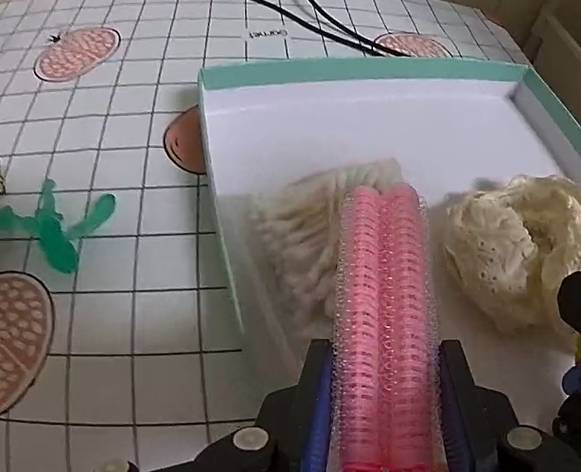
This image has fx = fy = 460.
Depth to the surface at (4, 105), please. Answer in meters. about 0.245 m
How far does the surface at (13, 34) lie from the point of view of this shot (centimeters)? about 29.3 cm
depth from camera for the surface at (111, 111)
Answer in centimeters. about 24.8 cm
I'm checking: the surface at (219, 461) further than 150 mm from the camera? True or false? false
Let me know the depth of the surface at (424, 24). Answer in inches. about 13.8 in
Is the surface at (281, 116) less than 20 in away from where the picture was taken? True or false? true
